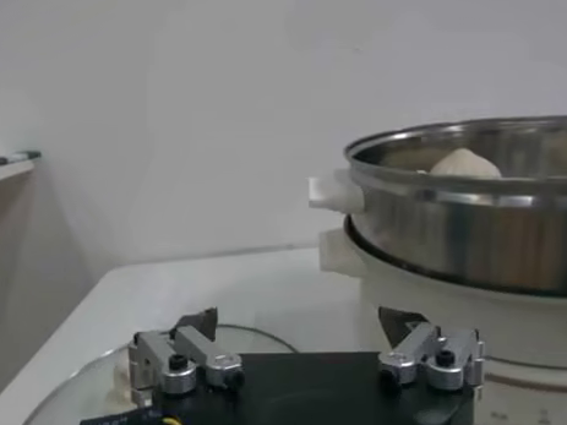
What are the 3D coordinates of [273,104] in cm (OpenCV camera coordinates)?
(-1.6, -17.2, 64.9)

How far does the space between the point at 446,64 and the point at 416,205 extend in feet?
1.480

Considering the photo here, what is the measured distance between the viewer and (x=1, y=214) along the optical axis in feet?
2.277

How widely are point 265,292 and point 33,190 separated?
17.45 inches

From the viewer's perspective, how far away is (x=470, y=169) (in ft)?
1.329

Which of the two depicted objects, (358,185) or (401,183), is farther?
(358,185)

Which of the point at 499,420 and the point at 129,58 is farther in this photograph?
the point at 129,58

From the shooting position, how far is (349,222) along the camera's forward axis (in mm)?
386

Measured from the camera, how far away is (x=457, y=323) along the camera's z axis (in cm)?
28.2

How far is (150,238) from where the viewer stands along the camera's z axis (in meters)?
0.714

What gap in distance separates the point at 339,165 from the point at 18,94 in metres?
0.533

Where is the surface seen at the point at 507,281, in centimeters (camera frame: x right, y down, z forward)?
(13.9, 4.3, 24.9)

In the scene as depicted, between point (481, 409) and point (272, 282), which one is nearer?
point (481, 409)

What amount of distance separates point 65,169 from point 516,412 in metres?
0.697

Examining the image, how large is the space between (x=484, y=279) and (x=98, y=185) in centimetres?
62.4

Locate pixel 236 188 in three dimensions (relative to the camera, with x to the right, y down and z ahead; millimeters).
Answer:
(-80, -42, 691)

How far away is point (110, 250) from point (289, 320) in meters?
0.388

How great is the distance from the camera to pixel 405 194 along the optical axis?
279mm

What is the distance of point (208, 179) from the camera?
2.248 feet

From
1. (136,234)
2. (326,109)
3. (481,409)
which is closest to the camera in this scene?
(481,409)

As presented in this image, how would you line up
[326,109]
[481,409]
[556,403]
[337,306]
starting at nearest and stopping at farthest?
[556,403]
[481,409]
[337,306]
[326,109]

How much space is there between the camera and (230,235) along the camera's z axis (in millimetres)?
716

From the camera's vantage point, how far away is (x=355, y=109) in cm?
65.2
